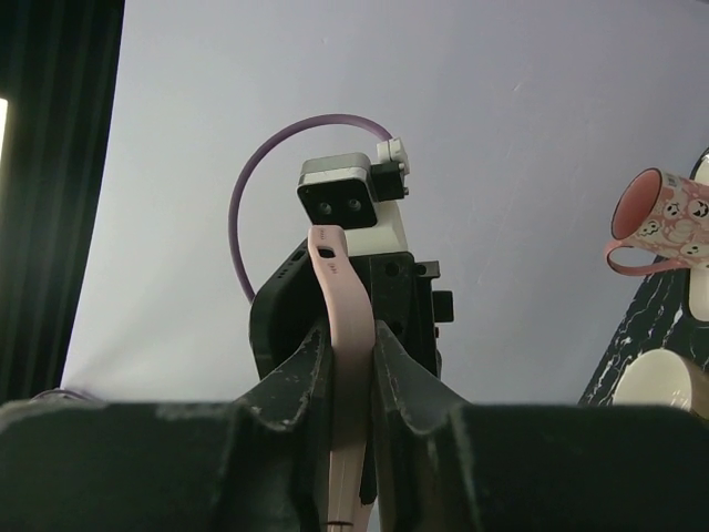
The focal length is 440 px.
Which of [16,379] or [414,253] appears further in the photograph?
[16,379]

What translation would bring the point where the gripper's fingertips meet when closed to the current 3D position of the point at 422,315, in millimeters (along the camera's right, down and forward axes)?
(38, 6, 99)

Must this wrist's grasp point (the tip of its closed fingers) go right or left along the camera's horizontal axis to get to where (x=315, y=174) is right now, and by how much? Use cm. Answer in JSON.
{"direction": "left", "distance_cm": 2.3}

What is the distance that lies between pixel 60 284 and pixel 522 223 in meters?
2.582

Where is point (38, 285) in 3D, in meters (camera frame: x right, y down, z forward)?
(-1.685, 0.077, 2.253)

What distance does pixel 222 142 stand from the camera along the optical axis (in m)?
0.745

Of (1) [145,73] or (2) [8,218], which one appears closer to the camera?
(1) [145,73]

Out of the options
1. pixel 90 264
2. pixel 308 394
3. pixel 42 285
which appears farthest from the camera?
pixel 42 285

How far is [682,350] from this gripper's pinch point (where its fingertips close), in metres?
0.531

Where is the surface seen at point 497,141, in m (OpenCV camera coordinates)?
(0.216, -0.201, 0.671)

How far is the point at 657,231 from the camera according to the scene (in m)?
0.458

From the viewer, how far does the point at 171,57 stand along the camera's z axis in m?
0.727

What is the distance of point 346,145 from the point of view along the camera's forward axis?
711 millimetres

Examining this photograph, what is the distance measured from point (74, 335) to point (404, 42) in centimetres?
85.0

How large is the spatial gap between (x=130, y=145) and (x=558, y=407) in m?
0.890

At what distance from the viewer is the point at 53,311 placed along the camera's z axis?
2.424m

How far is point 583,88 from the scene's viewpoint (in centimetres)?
63.5

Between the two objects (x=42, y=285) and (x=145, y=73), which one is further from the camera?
(x=42, y=285)

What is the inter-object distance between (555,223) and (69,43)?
7.217ft

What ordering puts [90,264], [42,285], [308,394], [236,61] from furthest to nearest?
[42,285], [90,264], [236,61], [308,394]

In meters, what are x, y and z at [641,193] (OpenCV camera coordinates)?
(0.323, -0.088, 0.490)

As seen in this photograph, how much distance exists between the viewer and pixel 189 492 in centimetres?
3.0

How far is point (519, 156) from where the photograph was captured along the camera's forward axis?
67.1cm

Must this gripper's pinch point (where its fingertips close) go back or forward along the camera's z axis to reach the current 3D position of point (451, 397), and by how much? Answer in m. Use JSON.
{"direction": "back", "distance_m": 0.070}

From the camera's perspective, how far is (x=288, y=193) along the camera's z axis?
747mm

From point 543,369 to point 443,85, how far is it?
49.6 cm

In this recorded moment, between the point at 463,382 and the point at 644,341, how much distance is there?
0.293m
